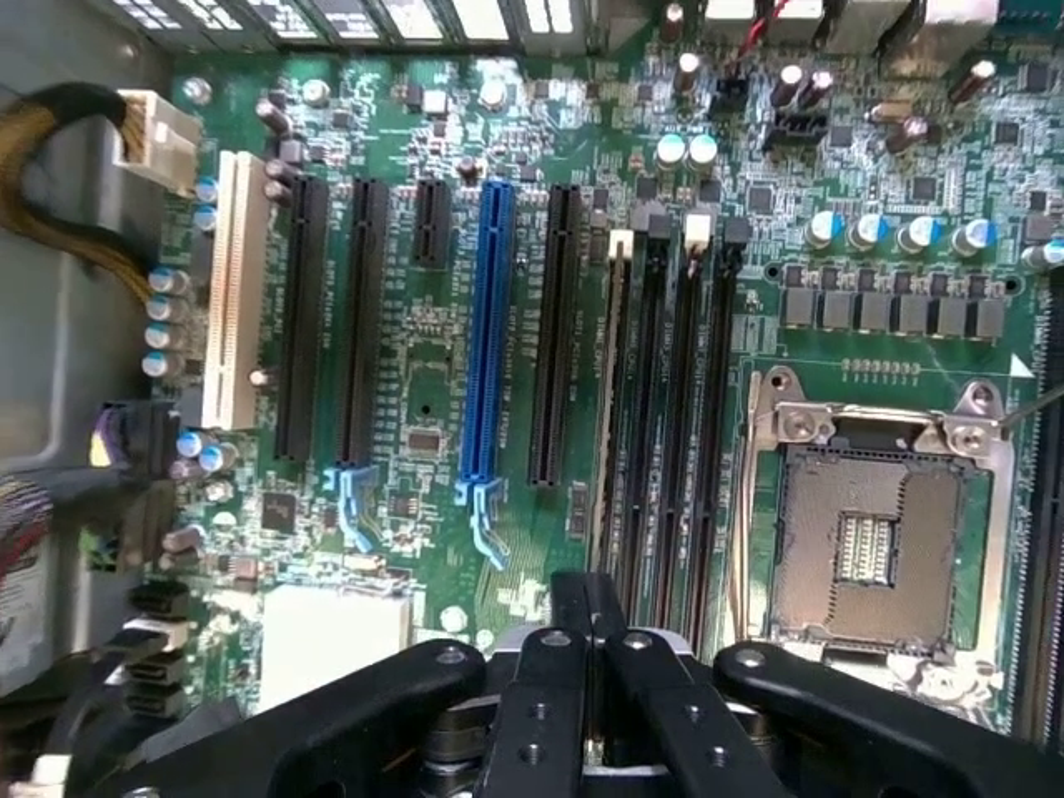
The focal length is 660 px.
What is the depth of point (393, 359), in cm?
21.0
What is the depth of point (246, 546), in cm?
21.7
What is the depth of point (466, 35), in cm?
19.7
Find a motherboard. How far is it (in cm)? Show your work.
Pixel: (682, 316)
Opposite edges: (147, 357), (1039, 381)
Size in pixels = √((1039 - 147)² + (381 - 357)²) = 892 px
Physical size ≈ 27.1 cm
Depth = focal length · physical size / size in pixels = 660 · 27.1 / 892 = 20.1 cm
